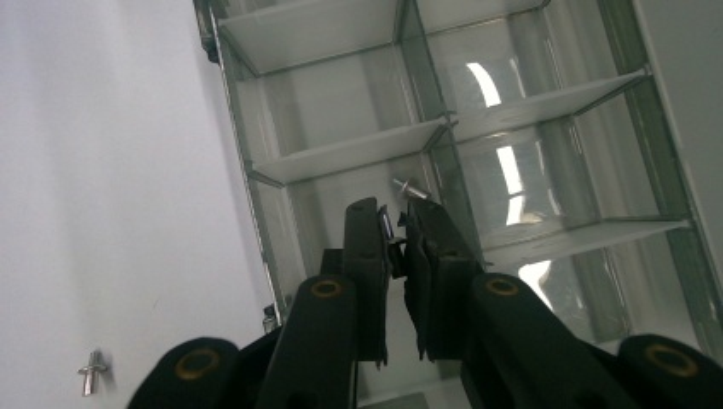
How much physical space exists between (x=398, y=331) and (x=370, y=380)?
0.076ft

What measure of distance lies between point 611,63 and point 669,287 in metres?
0.095

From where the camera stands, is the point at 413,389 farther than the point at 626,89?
Yes

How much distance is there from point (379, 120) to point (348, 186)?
31 millimetres

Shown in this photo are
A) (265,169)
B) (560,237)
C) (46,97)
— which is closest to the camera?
(265,169)

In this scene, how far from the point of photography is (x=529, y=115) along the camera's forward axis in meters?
0.133

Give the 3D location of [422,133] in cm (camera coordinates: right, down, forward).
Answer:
(2.0, -2.3, 12.3)

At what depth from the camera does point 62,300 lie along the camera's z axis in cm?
15.8

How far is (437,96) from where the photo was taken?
117mm

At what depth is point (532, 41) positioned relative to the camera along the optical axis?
0.157 metres

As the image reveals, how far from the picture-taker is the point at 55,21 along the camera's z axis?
0.537 ft

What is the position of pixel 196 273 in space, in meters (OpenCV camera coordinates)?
(-0.070, 0.030, 0.157)

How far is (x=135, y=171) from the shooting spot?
16.0cm

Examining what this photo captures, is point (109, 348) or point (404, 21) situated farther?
point (109, 348)

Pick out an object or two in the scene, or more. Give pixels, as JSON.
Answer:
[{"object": "small screw", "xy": [387, 230]}]

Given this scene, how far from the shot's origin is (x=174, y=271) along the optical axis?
158 millimetres

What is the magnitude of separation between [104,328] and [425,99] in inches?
6.46

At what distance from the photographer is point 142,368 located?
15.6 centimetres
